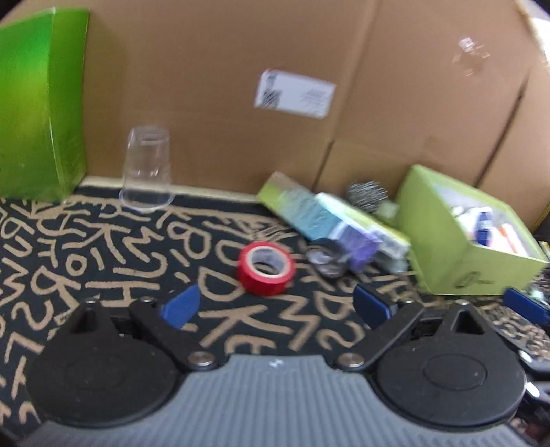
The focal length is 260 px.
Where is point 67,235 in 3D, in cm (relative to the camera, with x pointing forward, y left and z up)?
(18.1, 19.7, -1.2)

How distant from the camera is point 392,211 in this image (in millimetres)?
291

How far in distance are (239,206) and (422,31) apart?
1.018ft

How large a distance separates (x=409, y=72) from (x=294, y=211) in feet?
0.728

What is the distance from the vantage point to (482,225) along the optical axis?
28.8cm

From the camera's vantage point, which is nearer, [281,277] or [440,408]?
[440,408]

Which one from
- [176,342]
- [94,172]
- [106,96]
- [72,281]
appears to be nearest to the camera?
[176,342]

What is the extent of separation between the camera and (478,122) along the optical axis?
28.9 cm

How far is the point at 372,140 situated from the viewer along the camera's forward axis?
29.6 cm

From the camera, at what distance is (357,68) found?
0.764 ft

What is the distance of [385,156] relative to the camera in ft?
1.030

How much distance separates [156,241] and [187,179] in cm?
10.0

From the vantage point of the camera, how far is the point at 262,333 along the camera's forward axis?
0.583 ft

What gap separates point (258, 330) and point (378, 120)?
0.876 ft

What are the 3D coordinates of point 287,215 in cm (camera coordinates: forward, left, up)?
(27.5, -1.2, 0.8)

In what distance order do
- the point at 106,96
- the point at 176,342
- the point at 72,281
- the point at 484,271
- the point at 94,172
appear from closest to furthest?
the point at 176,342 < the point at 72,281 < the point at 106,96 < the point at 484,271 < the point at 94,172

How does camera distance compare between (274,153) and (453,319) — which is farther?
(274,153)

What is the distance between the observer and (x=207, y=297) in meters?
0.189

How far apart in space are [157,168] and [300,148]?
0.161 metres

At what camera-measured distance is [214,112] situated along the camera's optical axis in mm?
246

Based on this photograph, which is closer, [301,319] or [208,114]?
[301,319]

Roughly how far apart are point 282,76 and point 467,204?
0.374 meters

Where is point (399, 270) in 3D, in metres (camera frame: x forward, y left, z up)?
(0.268, -0.142, -0.055)
